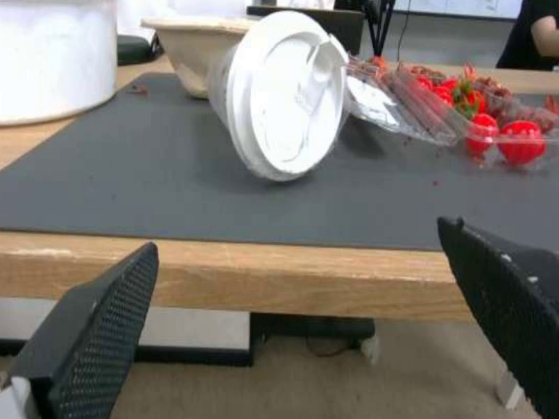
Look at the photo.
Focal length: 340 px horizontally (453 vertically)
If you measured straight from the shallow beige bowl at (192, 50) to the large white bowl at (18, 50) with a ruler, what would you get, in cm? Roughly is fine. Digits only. 16
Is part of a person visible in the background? Yes, part of a person is visible at the upper right.
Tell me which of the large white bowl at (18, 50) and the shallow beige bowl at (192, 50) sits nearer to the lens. large white bowl
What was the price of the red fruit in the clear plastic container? The photo does not show this.
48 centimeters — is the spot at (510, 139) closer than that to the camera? yep
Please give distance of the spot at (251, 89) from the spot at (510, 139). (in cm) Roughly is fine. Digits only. 22
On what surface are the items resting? A dark grey mat on a wooden table.
